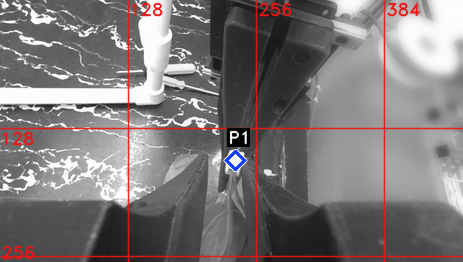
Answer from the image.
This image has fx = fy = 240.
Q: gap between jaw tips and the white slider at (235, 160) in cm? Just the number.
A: 0.7
